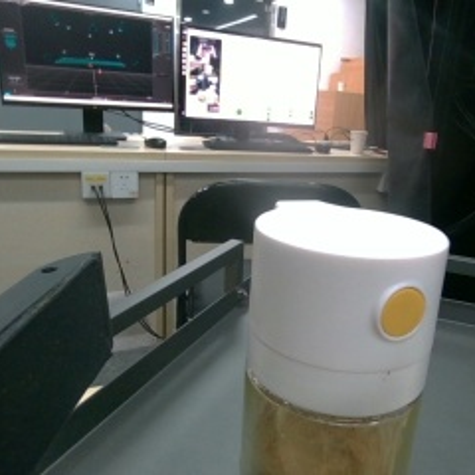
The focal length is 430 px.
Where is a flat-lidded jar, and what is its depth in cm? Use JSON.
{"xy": [347, 262], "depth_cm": 12.0}
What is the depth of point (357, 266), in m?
0.12
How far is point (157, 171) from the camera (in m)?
1.47
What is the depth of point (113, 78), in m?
1.64
